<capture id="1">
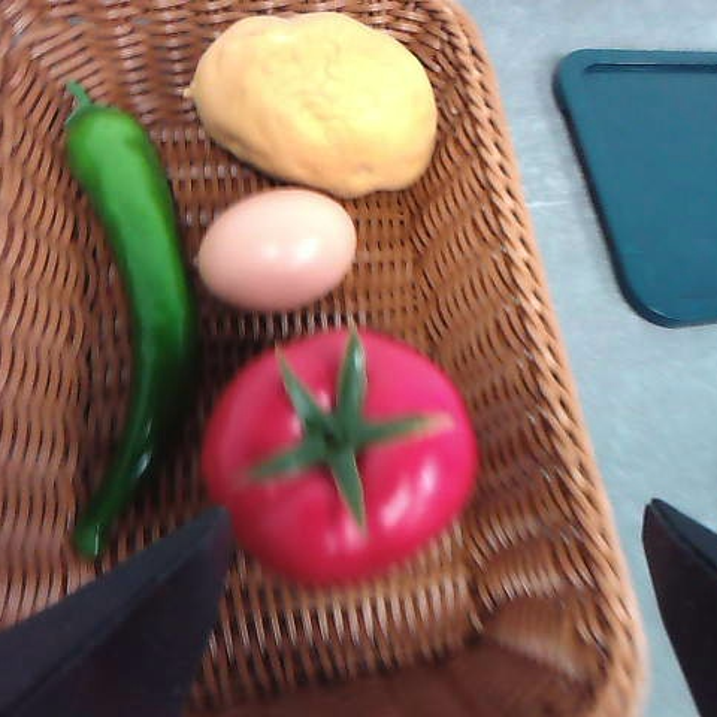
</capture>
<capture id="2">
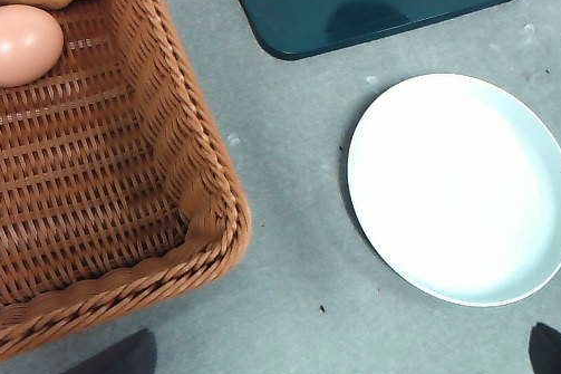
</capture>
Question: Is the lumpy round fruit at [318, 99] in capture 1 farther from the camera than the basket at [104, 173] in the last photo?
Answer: No.

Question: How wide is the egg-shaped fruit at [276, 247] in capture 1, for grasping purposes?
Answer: About 5.7 centimeters.

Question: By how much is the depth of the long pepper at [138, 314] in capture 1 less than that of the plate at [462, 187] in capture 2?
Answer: 15.5 centimeters.

